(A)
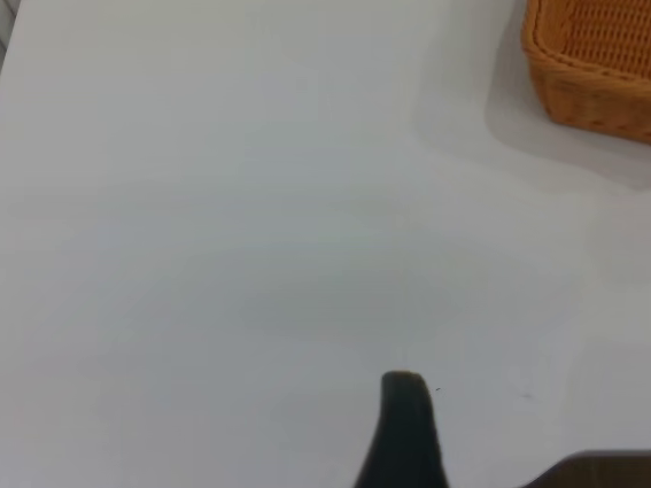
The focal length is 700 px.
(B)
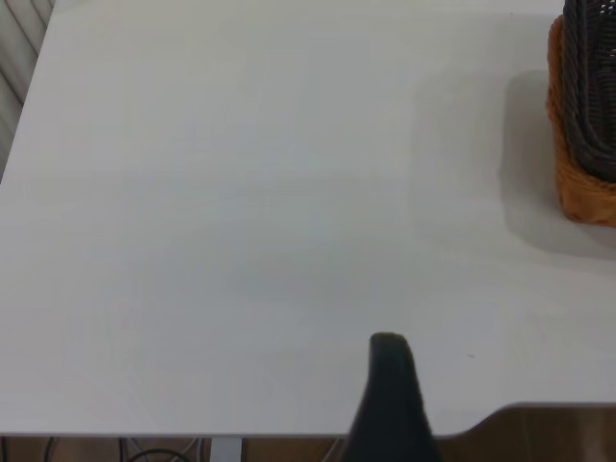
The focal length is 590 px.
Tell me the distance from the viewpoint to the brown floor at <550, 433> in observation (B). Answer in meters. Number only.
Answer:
1.241
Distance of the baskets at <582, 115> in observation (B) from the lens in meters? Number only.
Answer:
0.441
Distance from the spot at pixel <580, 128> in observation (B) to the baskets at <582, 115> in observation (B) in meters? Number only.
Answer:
0.010
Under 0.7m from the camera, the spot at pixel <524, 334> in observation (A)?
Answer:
yes
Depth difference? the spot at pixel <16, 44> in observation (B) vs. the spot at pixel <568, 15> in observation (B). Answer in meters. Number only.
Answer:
0.120
